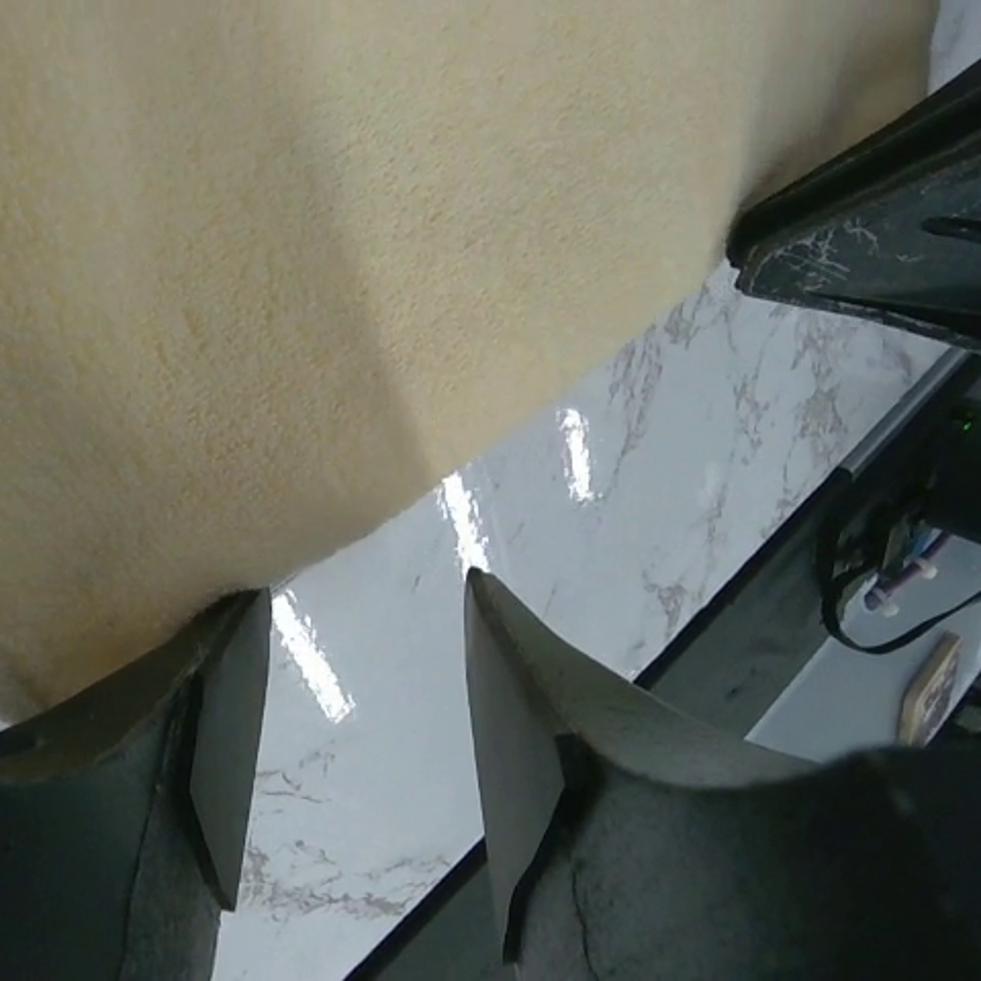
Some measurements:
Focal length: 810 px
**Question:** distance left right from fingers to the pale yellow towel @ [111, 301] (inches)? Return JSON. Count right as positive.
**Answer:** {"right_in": -1.4}

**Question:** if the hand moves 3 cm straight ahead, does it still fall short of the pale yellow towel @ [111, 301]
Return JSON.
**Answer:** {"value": false}

